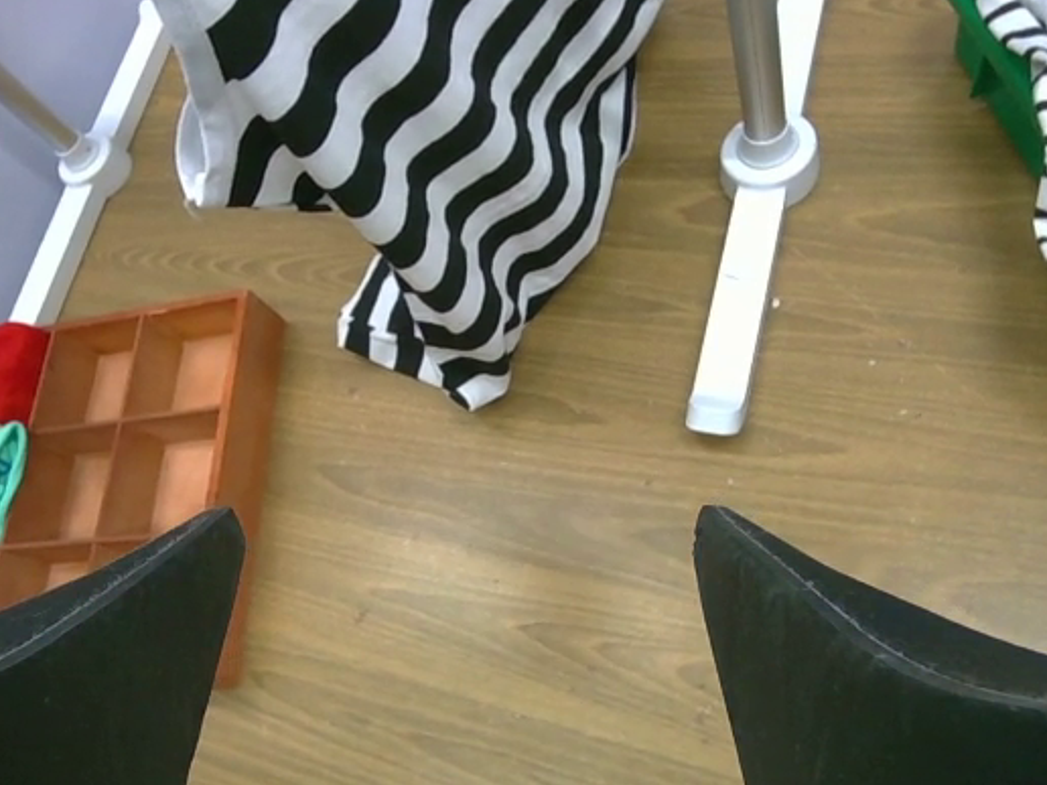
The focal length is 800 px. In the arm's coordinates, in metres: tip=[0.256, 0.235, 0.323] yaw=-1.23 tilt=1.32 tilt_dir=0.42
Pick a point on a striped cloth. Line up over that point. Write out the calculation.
Striped cloth: pixel (435, 84)
Going straight down, the gripper lands at: (680, 697)
Error right in the image ≈ -0.053 m
Error up in the image ≈ 0.240 m
Image right, in the arm's axes = (cos(yaw), sin(yaw)) = (cos(-1.23), sin(-1.23)) = (0.334, -0.942)
Image up, in the arm's axes = (-sin(yaw), cos(yaw)) = (0.942, 0.334)
Move = error right × image right + error up × image up = -0.053 × (0.334, -0.942) + 0.240 × (0.942, 0.334) = (0.208, 0.130) m
Goal = tip + move = (0.256, 0.235) + (0.208, 0.130) = (0.464, 0.365) m
Length of the move = √(0.208² + 0.130²) = 0.245 m
Lined up before moving (within 0.02 m)? 0.245 ≥ 0.02, so no
